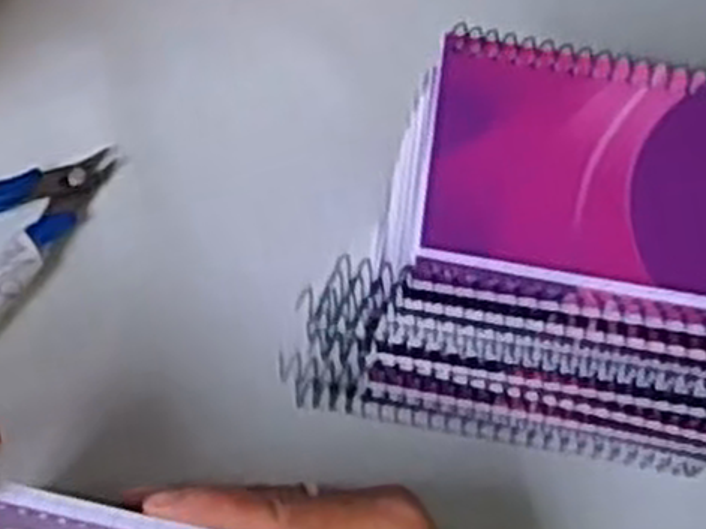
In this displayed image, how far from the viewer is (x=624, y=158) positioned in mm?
394

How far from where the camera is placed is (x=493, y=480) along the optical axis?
45.7 cm

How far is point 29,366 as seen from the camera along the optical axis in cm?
44.9

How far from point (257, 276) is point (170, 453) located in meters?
0.08

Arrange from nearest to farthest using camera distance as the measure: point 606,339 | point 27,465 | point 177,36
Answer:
point 606,339 < point 27,465 < point 177,36

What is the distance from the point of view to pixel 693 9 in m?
0.58

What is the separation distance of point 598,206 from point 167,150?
0.19 metres

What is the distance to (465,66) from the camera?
39.9 centimetres

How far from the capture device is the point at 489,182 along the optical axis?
38.5 centimetres

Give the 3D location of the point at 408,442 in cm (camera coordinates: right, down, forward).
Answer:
(2.0, 6.8, 45.6)

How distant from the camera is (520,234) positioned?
1.242ft

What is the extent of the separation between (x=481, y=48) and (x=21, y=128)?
20.4 cm

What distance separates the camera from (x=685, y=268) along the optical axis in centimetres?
38.0

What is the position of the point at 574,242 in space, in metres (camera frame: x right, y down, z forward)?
(0.067, -0.007, 0.379)

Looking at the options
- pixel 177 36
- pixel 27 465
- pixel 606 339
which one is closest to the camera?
pixel 606 339

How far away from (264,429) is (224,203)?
0.326ft

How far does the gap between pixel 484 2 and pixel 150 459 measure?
25.6 centimetres

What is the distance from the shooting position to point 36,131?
1.627 feet

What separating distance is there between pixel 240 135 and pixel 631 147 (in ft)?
0.57

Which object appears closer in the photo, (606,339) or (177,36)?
(606,339)

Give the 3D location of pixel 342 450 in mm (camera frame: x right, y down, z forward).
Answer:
(-5, 70, 450)

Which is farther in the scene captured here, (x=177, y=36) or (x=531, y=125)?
(x=177, y=36)
